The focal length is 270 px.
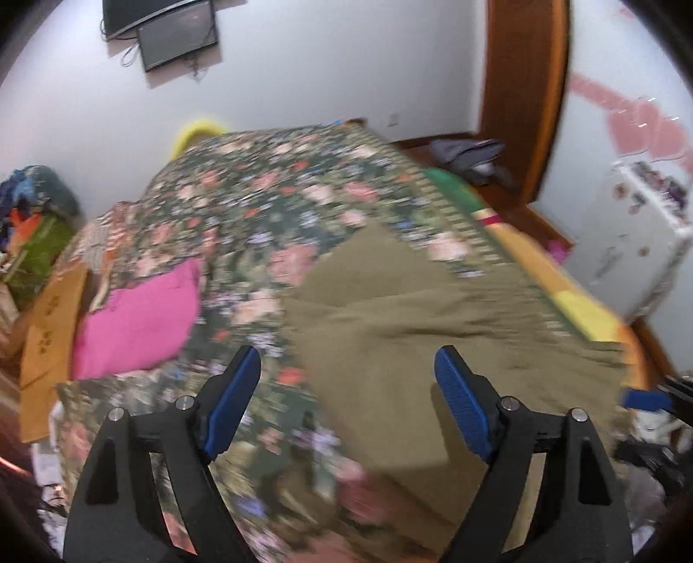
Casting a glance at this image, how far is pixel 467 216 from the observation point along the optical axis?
39.5 centimetres

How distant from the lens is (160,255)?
0.426 metres

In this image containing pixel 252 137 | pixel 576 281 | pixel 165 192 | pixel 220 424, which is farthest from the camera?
pixel 576 281

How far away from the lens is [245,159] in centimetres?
57.2

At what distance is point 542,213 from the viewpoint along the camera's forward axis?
1097 mm

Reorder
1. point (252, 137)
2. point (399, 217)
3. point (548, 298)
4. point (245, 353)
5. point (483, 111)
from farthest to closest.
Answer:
point (483, 111) > point (252, 137) > point (399, 217) > point (548, 298) > point (245, 353)

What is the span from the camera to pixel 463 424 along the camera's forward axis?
0.074 metres

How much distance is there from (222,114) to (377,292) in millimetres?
1447

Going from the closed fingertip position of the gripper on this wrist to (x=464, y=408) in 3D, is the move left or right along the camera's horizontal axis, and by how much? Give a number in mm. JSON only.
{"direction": "right", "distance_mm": 40}

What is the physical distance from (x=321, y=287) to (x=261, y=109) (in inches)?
56.01

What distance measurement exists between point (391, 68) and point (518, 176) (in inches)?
50.03

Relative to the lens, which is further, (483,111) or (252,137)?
(483,111)

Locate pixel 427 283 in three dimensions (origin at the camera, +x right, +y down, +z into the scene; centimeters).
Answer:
(7.8, 0.4, 25.5)

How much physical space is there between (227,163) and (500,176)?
4.913 ft

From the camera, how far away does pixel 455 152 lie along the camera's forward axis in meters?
1.308

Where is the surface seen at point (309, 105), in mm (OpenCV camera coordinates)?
(-232, -1030, 1325)

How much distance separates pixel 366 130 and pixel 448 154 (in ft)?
3.152

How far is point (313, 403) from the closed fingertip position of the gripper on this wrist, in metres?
0.083

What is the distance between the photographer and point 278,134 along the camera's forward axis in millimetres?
617

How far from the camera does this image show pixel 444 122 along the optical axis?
5.914 feet

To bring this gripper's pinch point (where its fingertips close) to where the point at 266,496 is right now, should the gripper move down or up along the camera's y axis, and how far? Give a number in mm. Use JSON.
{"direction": "down", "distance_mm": 115}

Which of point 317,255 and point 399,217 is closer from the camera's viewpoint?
point 317,255

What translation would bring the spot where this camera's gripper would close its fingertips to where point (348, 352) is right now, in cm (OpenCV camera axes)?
(0.1, 1.5, 4.5)

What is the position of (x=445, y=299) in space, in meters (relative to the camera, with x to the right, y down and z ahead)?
(0.071, 0.015, 0.185)

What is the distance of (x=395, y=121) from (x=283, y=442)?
77.74 inches

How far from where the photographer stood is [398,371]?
159mm

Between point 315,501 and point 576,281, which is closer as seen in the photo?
point 315,501
